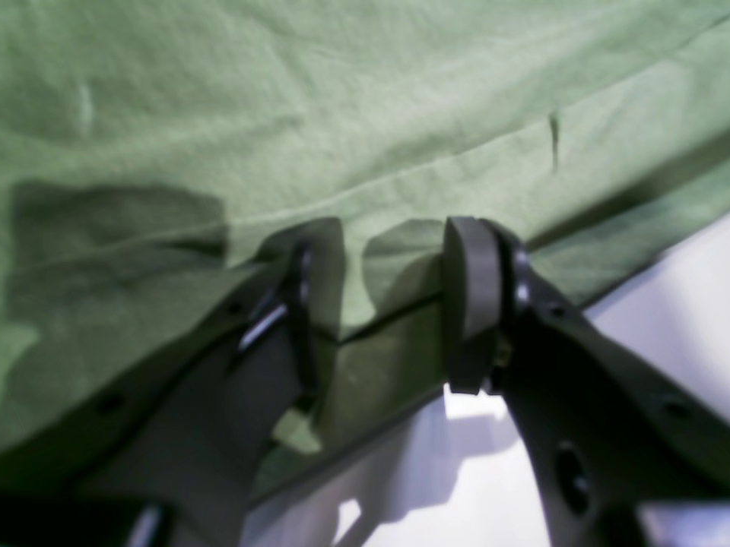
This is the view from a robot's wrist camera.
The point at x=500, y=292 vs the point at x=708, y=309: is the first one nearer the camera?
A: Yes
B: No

A: Yes

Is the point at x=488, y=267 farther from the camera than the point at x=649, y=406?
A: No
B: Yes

B: Yes

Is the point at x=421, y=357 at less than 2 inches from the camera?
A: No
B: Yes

A: No

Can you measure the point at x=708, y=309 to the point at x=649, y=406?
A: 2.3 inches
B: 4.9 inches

B: 4.9 inches

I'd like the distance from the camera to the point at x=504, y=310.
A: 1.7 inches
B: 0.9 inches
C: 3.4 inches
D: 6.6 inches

C: 3.4 inches

